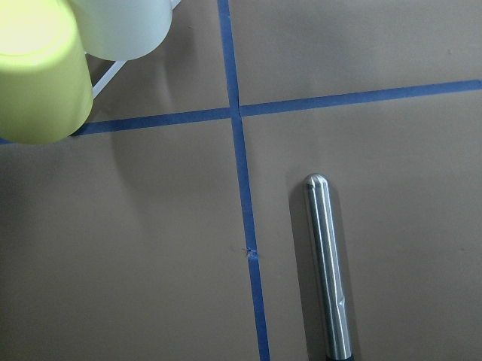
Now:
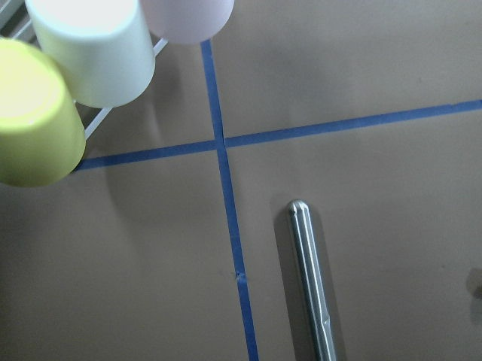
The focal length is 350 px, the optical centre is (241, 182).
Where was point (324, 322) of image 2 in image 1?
[339, 303]
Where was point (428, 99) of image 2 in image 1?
[457, 72]
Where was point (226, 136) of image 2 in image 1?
[241, 104]
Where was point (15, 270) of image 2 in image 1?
[12, 240]
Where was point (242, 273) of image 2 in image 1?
[254, 250]
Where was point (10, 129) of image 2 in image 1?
[14, 69]
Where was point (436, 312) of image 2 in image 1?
[453, 296]
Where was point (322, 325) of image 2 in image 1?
[337, 306]
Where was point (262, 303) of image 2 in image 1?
[273, 282]
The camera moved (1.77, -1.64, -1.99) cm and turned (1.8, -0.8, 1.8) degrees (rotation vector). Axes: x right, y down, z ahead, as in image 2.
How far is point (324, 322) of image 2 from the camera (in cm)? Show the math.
In image 1: (339, 303)
Lens distortion: small
With the camera's turn undone = (339, 303) rotated by (-1.8, 0.8, -1.8) degrees = (349, 313)
Shift in x = 349 - 324 = 25 px
Pixels from centre = 349 - 241 = 108 px
Depth = (focal length * move right - pixels from centre * move ahead) / shift = (350 * 1.77 - 108 * (-1.99)) / 25 = (619.5 - (-214.92)) / 25 = 834.42 / 25 = 33.4 cm
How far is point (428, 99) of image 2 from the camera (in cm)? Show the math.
In image 1: (457, 72)
Lens distortion: small
With the camera's turn undone = (457, 72) rotated by (-1.8, 0.8, -1.8) degrees = (458, 76)
Shift in x = 458 - 428 = 30 px
Pixels from centre = 458 - 241 = 217 px
Depth = (focal length * move right - pixels from centre * move ahead) / shift = (350 * 1.77 - 217 * (-1.99)) / 30 = (619.5 - (-431.83)) / 30 = 1051.33 / 30 = 35.0 cm
